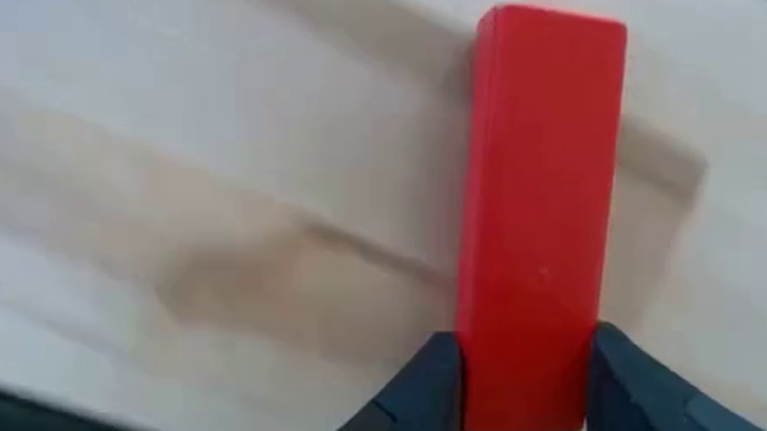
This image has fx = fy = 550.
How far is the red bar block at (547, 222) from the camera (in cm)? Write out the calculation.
Actual size ≈ 2.5 cm
Endpoints: (466, 217), (606, 227)
Size in the image = √((606 − 466)² + (227 − 217)²) = 140 px
Distance = focal length × actual size ÷ size in the image = 550 × 2.5 ÷ 140 = 9.8 cm
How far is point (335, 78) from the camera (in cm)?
10.1
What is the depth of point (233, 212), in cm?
10.2
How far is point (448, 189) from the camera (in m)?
0.108
